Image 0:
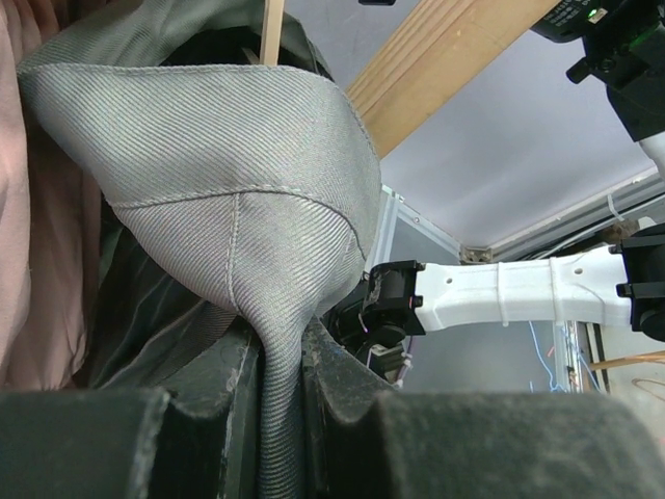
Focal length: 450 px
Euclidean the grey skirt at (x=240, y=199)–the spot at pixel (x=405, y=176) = 27.4 inches
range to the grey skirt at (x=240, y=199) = 4.2 inches
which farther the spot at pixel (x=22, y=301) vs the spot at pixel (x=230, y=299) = The spot at pixel (x=22, y=301)
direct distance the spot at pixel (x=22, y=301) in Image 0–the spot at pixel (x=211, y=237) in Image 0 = 3.2 inches
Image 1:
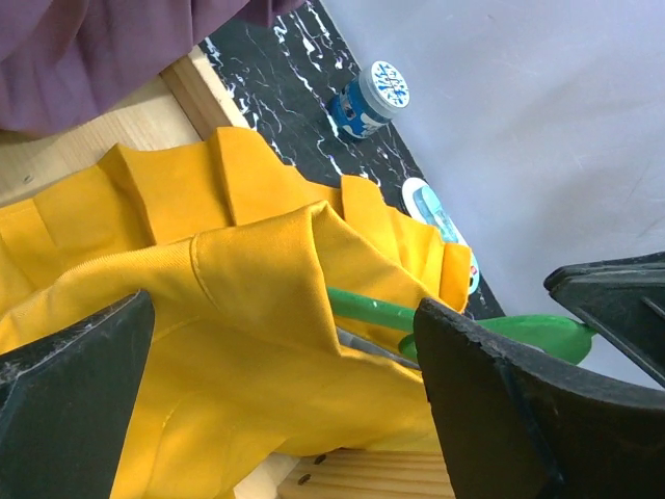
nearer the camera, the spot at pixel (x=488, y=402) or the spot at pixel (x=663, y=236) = The spot at pixel (x=488, y=402)
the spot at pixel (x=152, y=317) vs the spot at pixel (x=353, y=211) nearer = The spot at pixel (x=152, y=317)
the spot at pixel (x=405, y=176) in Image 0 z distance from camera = 30.6 inches
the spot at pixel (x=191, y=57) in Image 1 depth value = 14.3 inches
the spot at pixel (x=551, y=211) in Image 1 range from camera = 23.0 inches
